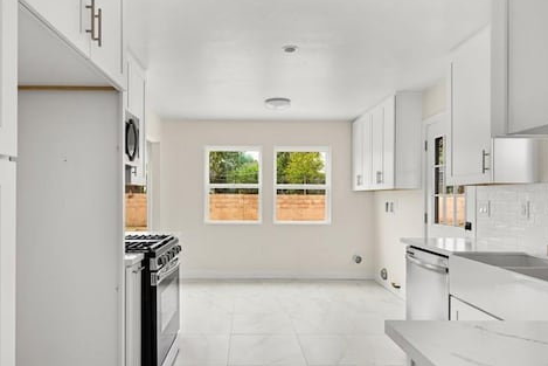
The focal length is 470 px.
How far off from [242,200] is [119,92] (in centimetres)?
470

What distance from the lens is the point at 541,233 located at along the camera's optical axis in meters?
3.21

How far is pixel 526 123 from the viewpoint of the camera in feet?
3.45

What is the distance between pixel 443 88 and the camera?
15.7 ft

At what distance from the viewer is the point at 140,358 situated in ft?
9.26

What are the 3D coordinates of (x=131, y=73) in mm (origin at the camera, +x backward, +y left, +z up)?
(-3679, 1115, 856)

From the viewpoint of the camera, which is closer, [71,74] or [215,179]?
[71,74]

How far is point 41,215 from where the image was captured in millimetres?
2366

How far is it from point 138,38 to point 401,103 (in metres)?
3.09

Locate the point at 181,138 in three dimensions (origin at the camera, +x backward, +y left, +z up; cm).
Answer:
(-691, 136, 65)

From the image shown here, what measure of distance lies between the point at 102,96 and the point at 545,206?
2843 millimetres

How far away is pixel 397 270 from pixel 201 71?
3.49 metres

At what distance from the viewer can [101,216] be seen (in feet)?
7.83

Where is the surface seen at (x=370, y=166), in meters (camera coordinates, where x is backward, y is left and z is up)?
(-6.11, -1.23, 0.20)

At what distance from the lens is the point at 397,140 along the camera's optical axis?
531cm

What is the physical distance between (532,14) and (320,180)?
6.13 m

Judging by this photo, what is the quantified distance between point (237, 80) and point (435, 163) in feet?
7.41

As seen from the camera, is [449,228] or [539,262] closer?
[539,262]

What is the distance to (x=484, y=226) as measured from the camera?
394 cm

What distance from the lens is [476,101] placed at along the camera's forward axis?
10.7ft

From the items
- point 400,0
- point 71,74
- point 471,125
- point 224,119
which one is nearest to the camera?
point 71,74

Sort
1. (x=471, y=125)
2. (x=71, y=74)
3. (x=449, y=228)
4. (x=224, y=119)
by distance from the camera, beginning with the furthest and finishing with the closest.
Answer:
(x=224, y=119)
(x=449, y=228)
(x=471, y=125)
(x=71, y=74)
